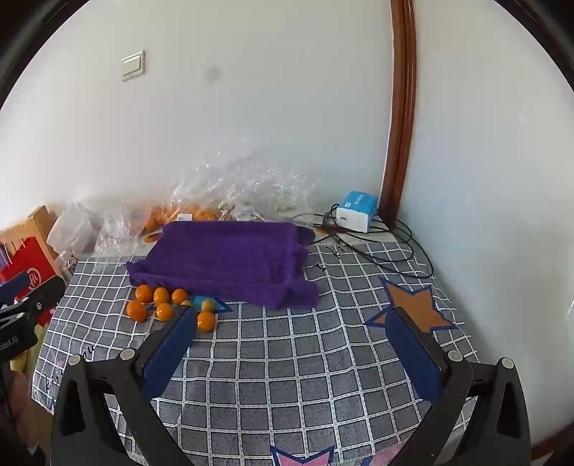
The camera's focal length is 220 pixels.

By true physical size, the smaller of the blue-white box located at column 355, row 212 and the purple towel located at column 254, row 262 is the blue-white box.
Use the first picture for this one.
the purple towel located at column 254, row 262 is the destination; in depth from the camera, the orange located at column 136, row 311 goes farther
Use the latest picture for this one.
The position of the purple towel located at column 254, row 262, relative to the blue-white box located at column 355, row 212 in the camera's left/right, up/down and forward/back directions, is 24.5 centimetres left, 12.1 centimetres down and 8.6 centimetres back.
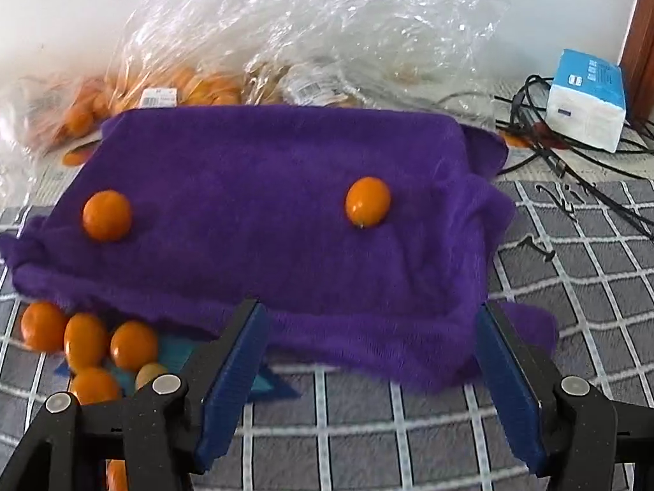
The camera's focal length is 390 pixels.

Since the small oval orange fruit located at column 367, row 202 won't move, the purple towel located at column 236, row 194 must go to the right in the image to meet it.
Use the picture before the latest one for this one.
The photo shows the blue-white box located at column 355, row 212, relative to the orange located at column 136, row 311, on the right.
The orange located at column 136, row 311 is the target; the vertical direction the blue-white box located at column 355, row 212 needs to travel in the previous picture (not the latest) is down.
